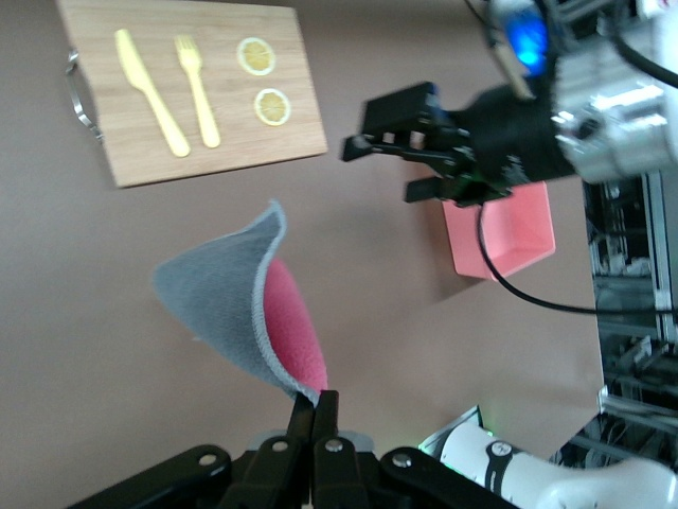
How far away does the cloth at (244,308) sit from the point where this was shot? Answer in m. The distance between the lens and the cloth at (244,308) is 0.184 m.
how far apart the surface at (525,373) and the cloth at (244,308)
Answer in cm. The distance of the surface at (525,373) from the cloth at (244,308) is about 105.2 cm.
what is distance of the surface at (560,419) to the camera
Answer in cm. The estimated depth of the surface at (560,419) from the camera is 115.2 cm.
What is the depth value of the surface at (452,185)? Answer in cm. The z-distance from the camera to the surface at (452,185) is 38.5 cm.
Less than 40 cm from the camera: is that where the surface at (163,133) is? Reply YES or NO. NO.
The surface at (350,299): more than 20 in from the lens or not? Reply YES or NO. YES.
